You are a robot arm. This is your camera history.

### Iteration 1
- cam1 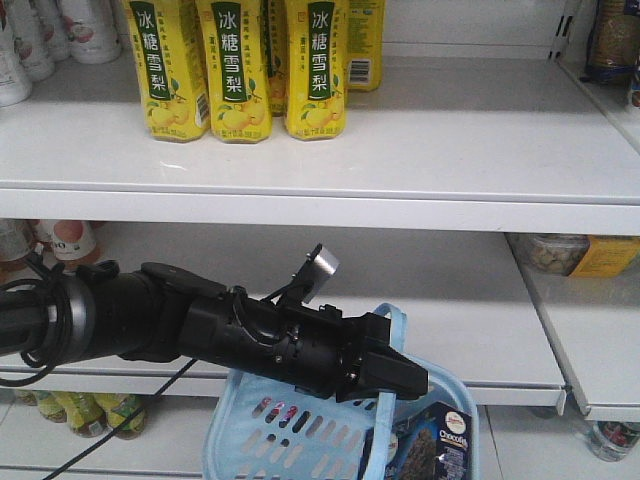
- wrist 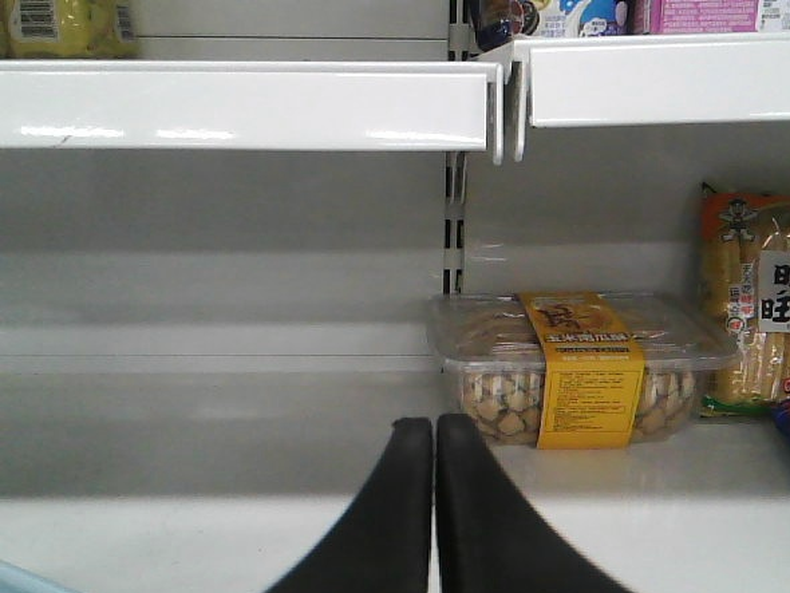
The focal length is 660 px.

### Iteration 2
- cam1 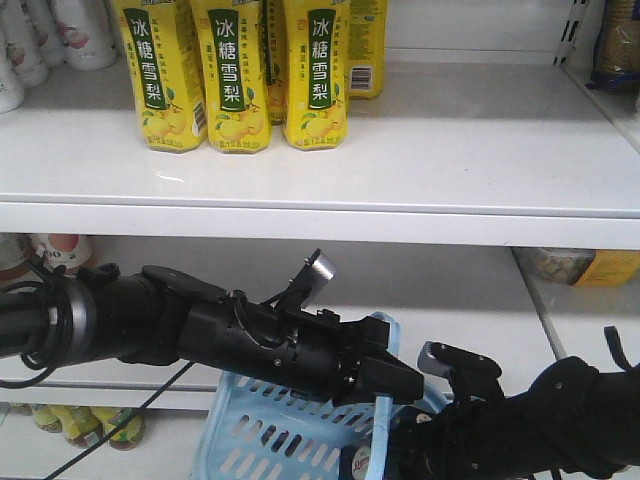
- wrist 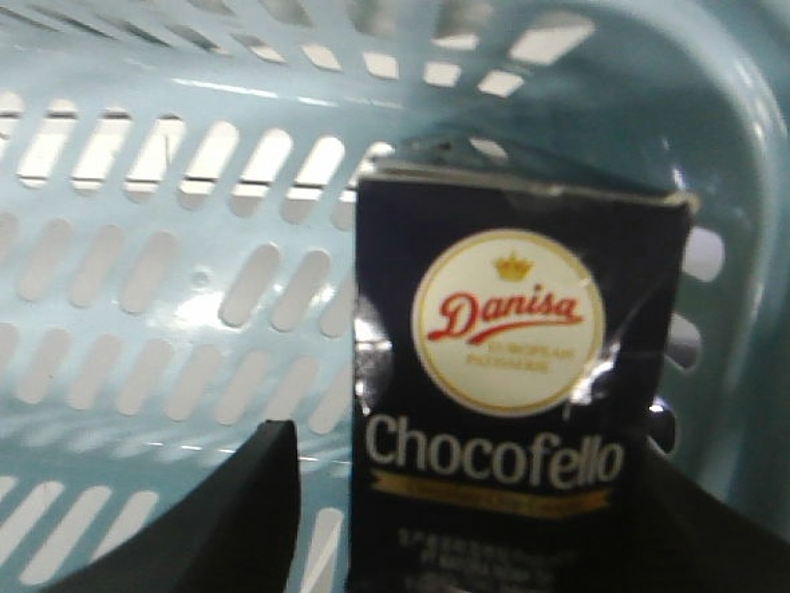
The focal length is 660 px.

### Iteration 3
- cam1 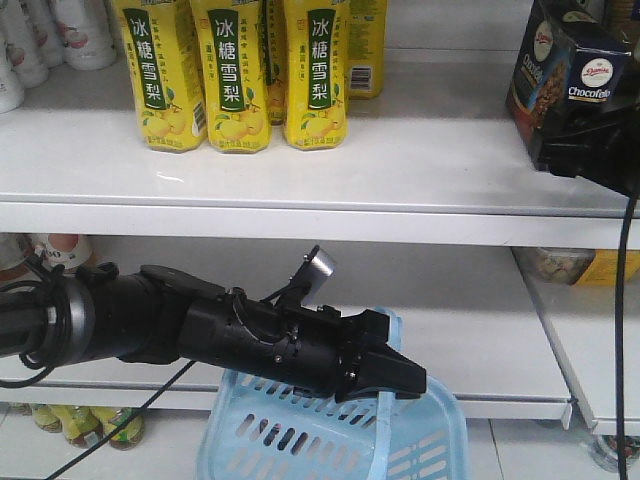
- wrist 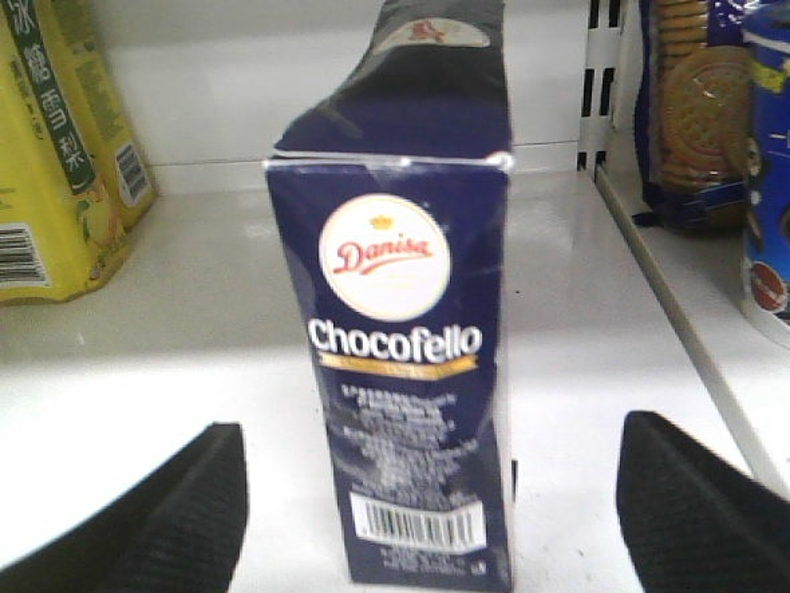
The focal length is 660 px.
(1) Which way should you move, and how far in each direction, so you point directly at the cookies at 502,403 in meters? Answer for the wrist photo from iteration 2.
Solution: To point right at the cookies at 502,403, I need to shift 0.009 m to the right and 0.028 m up.
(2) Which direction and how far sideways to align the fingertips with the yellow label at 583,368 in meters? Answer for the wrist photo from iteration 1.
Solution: I need to move sideways to line up with the yellow label at 583,368, and the move is 0.119 m to the right.
